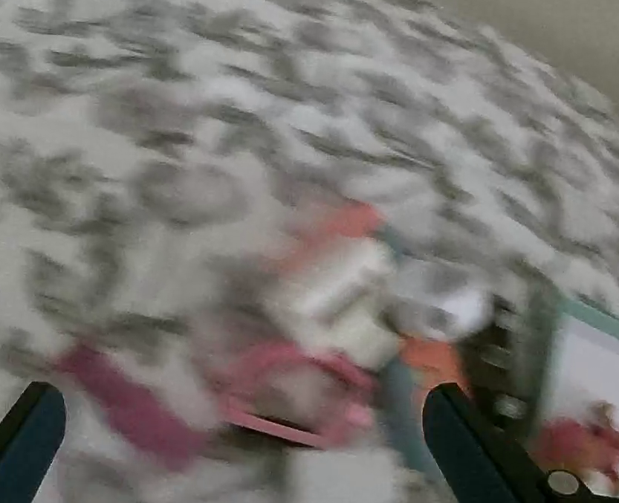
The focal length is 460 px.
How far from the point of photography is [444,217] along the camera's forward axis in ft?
0.907

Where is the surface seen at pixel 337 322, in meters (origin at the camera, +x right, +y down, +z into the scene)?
(0.013, 0.032, 0.203)

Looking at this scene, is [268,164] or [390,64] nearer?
[268,164]

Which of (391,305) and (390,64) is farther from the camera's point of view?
(390,64)

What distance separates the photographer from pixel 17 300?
0.662 ft

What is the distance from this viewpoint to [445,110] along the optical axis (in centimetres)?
32.6

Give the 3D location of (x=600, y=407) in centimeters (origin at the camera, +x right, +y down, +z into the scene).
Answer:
(18.5, 9.3, 23.1)

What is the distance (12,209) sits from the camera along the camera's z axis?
8.82 inches

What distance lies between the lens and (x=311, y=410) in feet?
0.689

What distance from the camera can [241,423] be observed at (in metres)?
0.185

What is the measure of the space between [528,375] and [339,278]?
0.141 metres

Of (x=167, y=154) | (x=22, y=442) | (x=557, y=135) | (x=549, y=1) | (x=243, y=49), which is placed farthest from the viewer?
(x=549, y=1)

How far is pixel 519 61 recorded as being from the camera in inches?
15.34

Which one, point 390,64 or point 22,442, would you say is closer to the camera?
point 22,442

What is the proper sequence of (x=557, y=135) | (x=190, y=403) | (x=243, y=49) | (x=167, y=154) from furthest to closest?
(x=557, y=135) → (x=243, y=49) → (x=167, y=154) → (x=190, y=403)

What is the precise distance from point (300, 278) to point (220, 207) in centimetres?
7.9

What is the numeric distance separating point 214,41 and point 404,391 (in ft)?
0.909

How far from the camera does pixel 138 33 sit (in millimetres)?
311

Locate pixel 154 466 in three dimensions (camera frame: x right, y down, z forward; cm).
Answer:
(-6.8, 9.8, 18.2)

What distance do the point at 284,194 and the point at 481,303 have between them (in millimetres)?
126

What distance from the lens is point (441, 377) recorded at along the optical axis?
0.210 metres

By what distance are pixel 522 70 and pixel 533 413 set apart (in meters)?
0.320

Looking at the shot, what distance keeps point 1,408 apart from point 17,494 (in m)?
0.139
